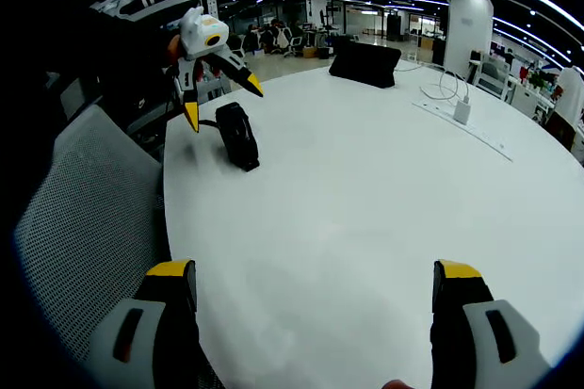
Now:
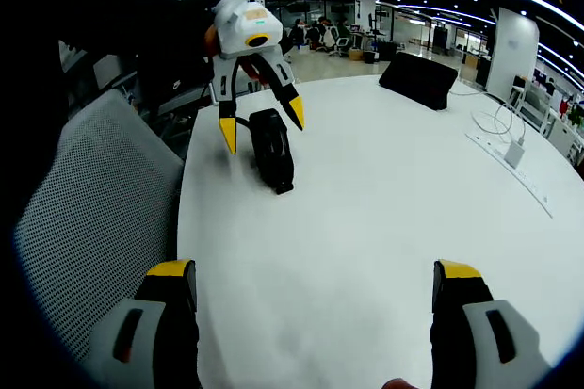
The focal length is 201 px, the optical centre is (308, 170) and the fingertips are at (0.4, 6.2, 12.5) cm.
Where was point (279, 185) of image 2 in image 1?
[247, 164]
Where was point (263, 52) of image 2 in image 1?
[217, 51]
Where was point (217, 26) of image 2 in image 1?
[181, 36]
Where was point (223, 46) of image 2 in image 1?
[189, 49]
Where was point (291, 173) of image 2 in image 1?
[256, 152]
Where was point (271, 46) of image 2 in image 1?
[223, 44]
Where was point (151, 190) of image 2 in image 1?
[135, 191]
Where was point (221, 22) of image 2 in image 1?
[185, 31]
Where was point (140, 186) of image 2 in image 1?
[126, 188]
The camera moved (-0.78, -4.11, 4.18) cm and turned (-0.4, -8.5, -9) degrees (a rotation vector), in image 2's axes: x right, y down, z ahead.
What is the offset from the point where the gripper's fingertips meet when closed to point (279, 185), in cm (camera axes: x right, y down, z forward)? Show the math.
In image 1: (247, 164)
Lens distortion: small
Without the rotation = (247, 164) rotated by (0.4, 8.5, 9) degrees = (280, 156)
Disparity in y = 156 − 185 = -29 px
Pixels from centre = 156 − 170 = -14 px
Depth = (focal length × move down − pixels from centre × move ahead) / disparity = (201 × (-4.11) − (-14) × 4.18) / (-29) = (-826.11 − (-58.52)) / (-29) = -767.59 / (-29) = 26.5 cm
Right of the camera = (x − centre x) × depth / focal length = (279 − 308) × 26.5 / 201 = -3.8 cm
Down from the camera = (y − centre y) × depth / focal length = (185 − 170) × 26.5 / 201 = 2.0 cm
From the fingertips = (right, down, depth) − fingertips = (-3.8, 2.0, 26.5) − (0.4, 6.2, 12.5) = (-4.2, -4.2, 14.0) cm
Between the fingers? no
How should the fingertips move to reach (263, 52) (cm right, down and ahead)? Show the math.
In image 1: (217, 51)
Lens distortion: too large to triangulate
Depth ≈ 23.0 cm
Right of the camera ≈ -6.1 cm
Down from the camera ≈ -15.9 cm
From the fingertips = (right, down, depth) − fingertips = (-6.1, -15.9, 23.0) − (0.4, 6.2, 12.5) = (-6.5, -22.1, 10.5) cm
Between the fingers? no
